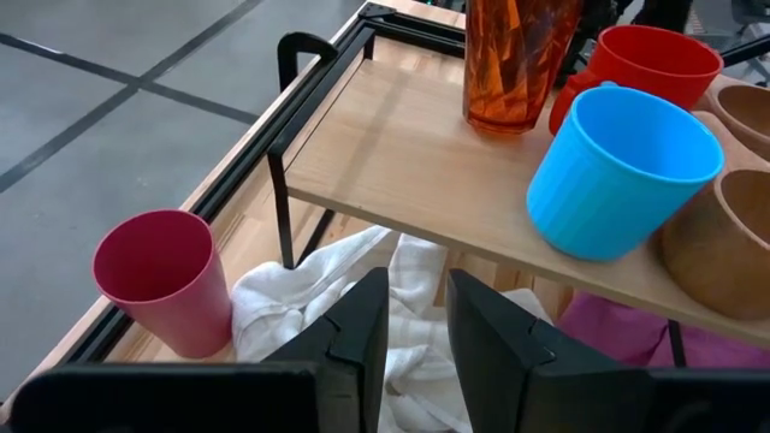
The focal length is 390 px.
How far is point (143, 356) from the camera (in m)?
0.341
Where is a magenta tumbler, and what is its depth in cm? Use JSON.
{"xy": [164, 277], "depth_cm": 31.7}
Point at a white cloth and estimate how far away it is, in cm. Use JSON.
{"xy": [329, 276], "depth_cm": 38.2}
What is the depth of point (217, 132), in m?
1.787
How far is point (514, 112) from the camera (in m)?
0.325
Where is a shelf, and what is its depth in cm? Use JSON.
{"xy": [397, 143], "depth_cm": 33.1}
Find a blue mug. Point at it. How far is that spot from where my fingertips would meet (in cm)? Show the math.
Where the fingertips would meet: at (423, 288), depth ≈ 11.0 cm
Blue mug: at (620, 168), depth ≈ 20.6 cm
Ahead = object depth - fingertip depth = 20.6 - 11.0 = 9.6 cm
Right of the fingertips ≈ 11.4 cm
Down from the fingertips ≈ -4.6 cm
Straight-line distance = √(ahead² + right² + down²) = √(9.6² + 11.4² + (-4.6)²) = 15.6 cm
